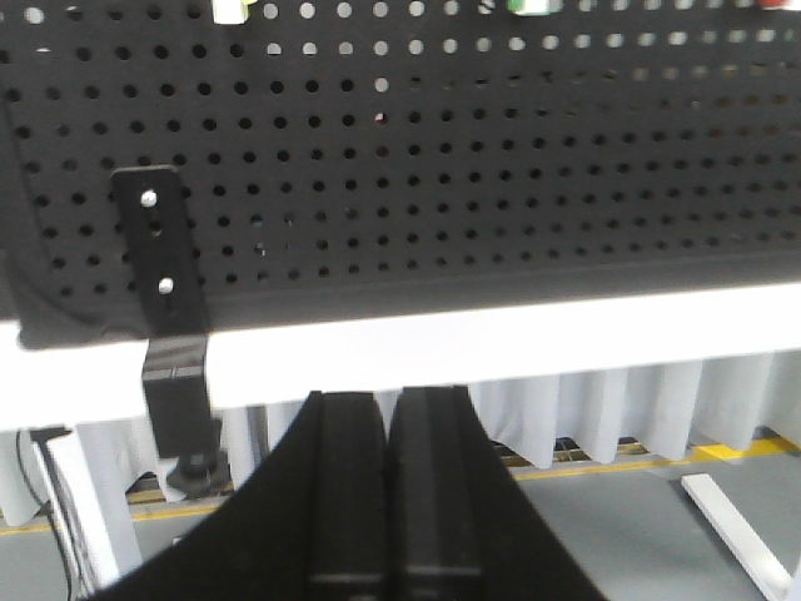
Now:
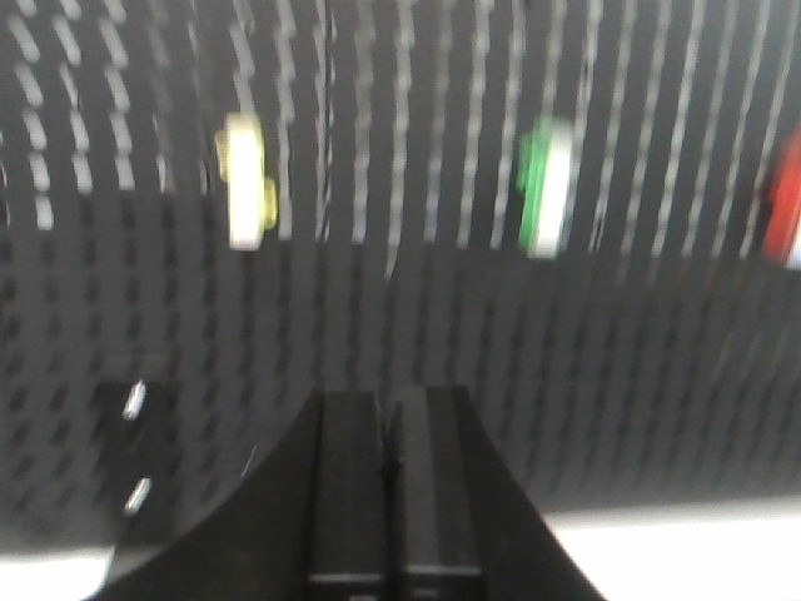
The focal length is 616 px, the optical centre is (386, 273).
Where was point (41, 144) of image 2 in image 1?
out of view
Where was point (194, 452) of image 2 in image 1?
[212, 243]
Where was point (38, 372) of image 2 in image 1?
[54, 173]
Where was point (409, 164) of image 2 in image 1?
out of view
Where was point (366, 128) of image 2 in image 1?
out of view
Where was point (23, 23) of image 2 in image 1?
out of view
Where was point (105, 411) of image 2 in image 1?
[123, 208]
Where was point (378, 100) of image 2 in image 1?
out of view
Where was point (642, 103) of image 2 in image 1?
out of view
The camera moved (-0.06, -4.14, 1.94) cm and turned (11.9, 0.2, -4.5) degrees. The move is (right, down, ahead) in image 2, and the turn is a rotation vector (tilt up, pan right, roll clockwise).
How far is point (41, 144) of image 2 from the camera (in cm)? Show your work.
Same point in image 1: out of view, so can't triangulate
Estimated depth ≈ 24.6 cm
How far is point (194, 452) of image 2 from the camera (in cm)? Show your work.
Same point in image 1: (212, 243)
Lens distortion: small
Without the rotation = (212, 243) rotated by (-11.9, -0.2, 4.5) degrees = (206, 358)
Disparity in y = 358 - 452 = -94 px
Pixels from centre = 358 - 273 = 85 px
Depth = (focal length * move down - pixels from centre * move ahead) / disparity = (616 * (-4.14) - 85 * 1.94) / (-94) = (-2550.24 - 164.9) / (-94) = -2715.14 / (-94) = 28.9 cm
